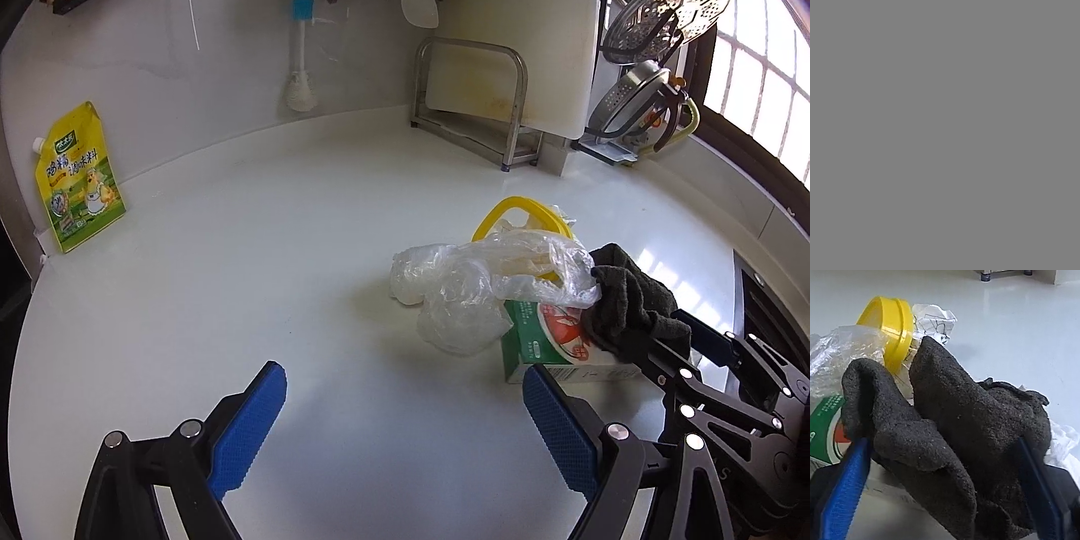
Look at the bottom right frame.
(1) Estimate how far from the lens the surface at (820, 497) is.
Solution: 80 millimetres
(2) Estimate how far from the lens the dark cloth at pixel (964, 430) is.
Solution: 119 millimetres
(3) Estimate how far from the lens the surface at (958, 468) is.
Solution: 105 millimetres
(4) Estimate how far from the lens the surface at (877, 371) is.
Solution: 126 millimetres
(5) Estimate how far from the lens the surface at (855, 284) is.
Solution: 373 millimetres
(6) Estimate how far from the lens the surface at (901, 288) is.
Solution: 351 millimetres
